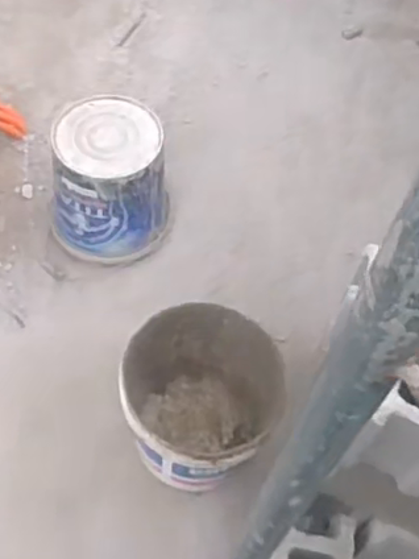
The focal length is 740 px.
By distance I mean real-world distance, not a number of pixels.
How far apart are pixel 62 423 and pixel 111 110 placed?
0.743m

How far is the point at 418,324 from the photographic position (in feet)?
1.166

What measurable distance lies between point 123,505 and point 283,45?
4.861 feet

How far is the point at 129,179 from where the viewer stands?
5.362 feet

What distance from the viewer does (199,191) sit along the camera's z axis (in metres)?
1.997

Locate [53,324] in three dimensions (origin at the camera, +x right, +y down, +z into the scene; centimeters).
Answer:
(-38.3, 11.1, 180.5)

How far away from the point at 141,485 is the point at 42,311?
494 millimetres

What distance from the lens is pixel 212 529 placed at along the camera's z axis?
5.235 ft

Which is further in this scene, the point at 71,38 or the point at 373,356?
the point at 71,38

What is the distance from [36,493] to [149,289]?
1.792 ft

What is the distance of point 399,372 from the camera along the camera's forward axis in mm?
395

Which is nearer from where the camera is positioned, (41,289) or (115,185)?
(115,185)

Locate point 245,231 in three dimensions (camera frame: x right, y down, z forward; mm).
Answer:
(92, -125, 1928)

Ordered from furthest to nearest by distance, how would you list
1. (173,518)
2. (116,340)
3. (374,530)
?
1. (116,340)
2. (173,518)
3. (374,530)

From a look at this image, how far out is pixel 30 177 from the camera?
6.673 feet

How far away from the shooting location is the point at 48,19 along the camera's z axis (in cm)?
237.2

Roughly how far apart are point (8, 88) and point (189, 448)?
125.0 cm

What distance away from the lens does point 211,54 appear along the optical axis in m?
2.327

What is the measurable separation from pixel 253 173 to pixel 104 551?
1.018 m

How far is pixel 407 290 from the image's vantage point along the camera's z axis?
0.334 m

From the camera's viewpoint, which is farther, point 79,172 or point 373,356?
point 79,172

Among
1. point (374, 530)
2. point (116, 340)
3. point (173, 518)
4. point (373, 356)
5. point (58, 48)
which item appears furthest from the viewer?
point (58, 48)

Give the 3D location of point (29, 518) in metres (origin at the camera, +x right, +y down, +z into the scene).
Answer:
(-0.396, 0.525, 1.628)
